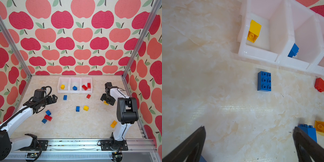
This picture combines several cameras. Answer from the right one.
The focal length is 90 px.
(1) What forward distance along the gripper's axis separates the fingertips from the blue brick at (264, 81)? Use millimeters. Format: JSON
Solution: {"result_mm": 149}
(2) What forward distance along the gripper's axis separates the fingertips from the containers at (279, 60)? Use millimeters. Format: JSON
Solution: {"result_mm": 183}
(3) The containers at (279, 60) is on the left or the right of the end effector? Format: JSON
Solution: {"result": "right"}
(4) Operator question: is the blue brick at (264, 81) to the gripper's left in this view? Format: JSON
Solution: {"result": false}
